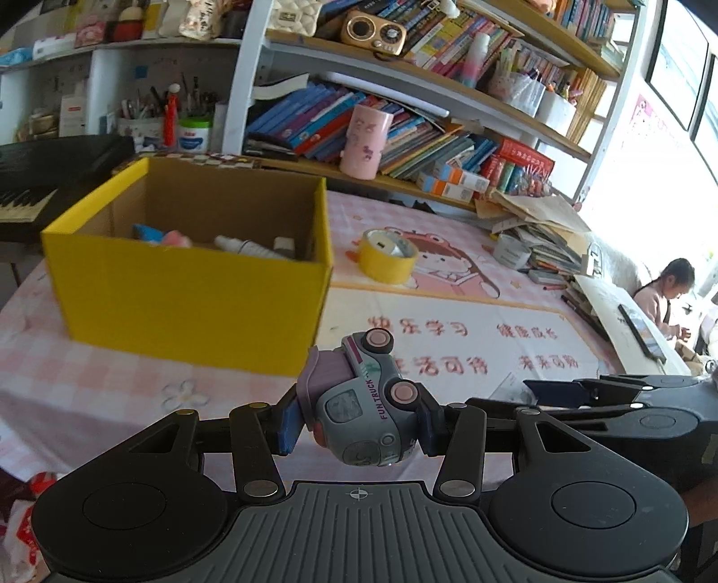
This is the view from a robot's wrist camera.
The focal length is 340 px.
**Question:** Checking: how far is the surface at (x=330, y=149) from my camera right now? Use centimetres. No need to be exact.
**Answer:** 72 centimetres

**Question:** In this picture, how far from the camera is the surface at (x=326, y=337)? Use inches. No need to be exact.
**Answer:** 13 inches

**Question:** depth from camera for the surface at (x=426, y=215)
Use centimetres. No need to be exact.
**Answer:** 75 centimetres

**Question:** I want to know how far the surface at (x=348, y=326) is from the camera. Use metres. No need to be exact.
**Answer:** 0.36 metres

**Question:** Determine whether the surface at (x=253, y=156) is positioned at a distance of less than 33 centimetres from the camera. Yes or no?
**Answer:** no

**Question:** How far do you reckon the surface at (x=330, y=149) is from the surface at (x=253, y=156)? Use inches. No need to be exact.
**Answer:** 7 inches

